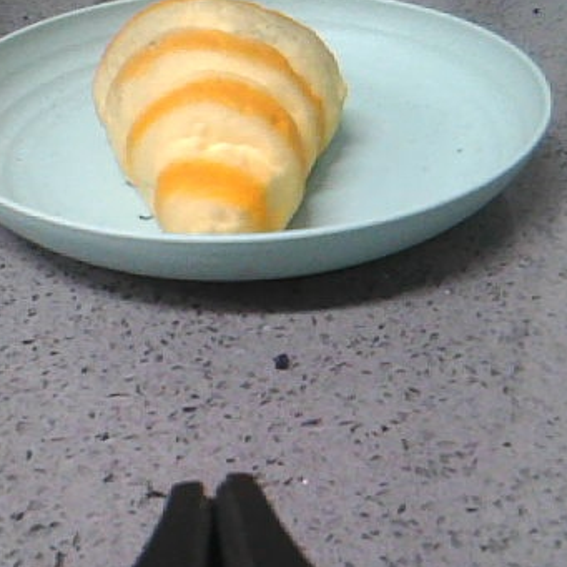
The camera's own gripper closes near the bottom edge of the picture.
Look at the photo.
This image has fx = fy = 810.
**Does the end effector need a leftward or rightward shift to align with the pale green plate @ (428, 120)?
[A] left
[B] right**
[B]

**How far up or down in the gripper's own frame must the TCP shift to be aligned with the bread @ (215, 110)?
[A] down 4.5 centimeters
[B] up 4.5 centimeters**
[B]

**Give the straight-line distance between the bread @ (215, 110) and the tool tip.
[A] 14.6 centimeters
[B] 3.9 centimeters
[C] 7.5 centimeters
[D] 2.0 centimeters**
[A]

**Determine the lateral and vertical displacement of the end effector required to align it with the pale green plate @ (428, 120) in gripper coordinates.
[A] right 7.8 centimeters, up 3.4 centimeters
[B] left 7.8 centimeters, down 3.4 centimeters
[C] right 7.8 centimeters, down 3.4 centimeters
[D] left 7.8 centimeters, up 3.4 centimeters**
[A]

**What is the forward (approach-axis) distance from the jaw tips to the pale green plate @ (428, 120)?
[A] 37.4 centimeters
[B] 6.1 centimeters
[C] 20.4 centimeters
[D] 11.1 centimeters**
[C]

